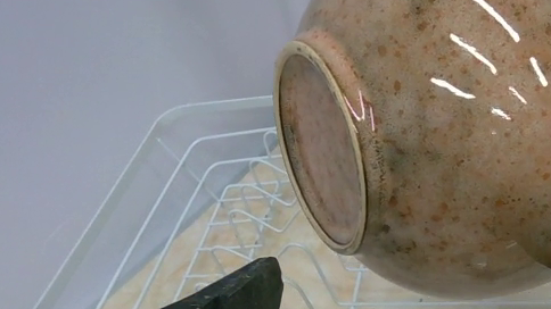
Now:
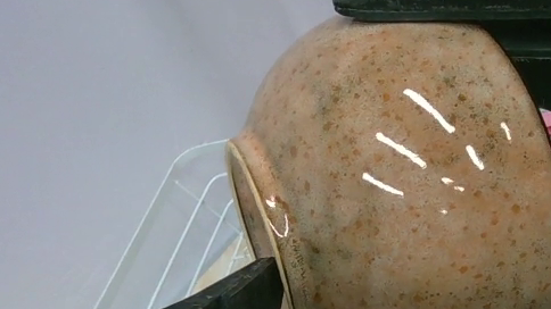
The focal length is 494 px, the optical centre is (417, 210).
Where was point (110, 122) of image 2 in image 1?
[93, 70]
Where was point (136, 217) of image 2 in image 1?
[109, 173]
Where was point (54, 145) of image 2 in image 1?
[30, 88]
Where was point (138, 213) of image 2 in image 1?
[112, 169]
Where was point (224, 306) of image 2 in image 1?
on the gripper
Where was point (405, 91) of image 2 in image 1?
moved
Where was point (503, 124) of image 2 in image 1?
moved
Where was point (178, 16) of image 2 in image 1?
out of view
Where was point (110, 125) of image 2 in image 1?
[93, 74]
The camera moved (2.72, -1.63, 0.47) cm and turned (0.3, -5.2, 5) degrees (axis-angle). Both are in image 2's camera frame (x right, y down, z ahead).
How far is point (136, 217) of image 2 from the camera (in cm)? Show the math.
Match in image 1: (109, 173)
Lens distortion: small
Without the rotation = (109, 173) rotated by (-0.3, 5.2, -5) degrees = (166, 201)
Parallax in x = 166 − 136 = 30 px
Pixels from centre = 166 − 417 = -251 px
Depth = (focal length × move right − pixels from centre × move ahead) / parallax = (494 × 2.72 − (-251) × 0.47) / 30 = (1343.68 − (-117.97)) / 30 = 1461.65 / 30 = 48.7 cm
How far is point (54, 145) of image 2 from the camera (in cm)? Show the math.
Match in image 1: (30, 88)
Lens distortion: too large to triangulate
Estimated depth ≈ 42.1 cm
